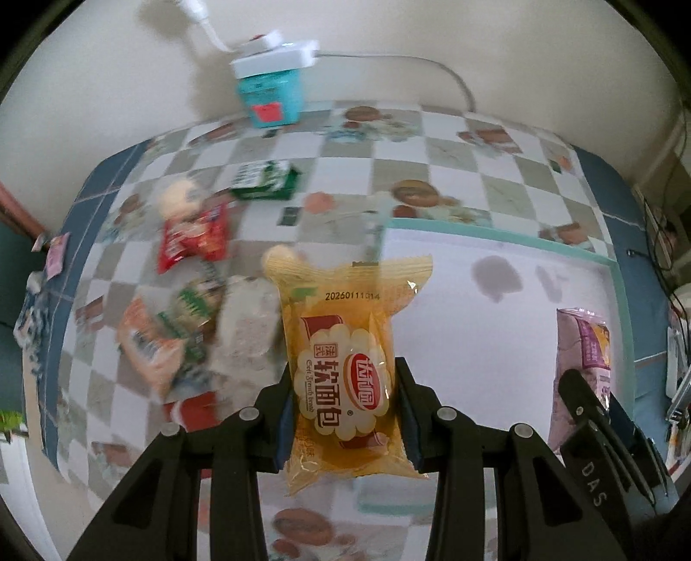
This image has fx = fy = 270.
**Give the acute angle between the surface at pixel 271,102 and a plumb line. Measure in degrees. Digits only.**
8

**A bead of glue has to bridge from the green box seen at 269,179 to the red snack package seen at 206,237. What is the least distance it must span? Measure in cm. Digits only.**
1.7

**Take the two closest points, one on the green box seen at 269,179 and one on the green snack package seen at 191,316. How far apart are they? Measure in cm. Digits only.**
9.7

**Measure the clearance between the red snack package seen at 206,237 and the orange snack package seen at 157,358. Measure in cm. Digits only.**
3.3

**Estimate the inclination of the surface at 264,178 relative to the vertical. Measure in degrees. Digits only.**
85

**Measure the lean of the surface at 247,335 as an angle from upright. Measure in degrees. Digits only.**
79

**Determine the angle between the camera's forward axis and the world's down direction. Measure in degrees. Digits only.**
24

